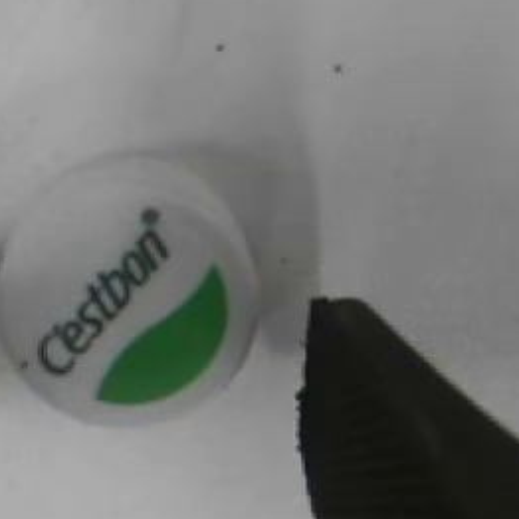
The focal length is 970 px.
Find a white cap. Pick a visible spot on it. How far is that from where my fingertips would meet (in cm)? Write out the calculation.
Where the fingertips would meet: at (130, 377), depth ≈ 12.1 cm
White cap: at (125, 313), depth ≈ 10.6 cm
Ahead = object depth − fingertip depth = 10.6 − 12.1 = -1.5 cm
Right of the fingertips ≈ 0.0 cm
Down from the fingertips ≈ -1.0 cm
Distance = √(ahead² + right² + down²) = √((-1.5)² + 0.0² + (-1.0)²) = 1.8 cm
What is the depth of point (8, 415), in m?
0.125
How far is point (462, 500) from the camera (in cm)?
7.7
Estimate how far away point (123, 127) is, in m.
0.114
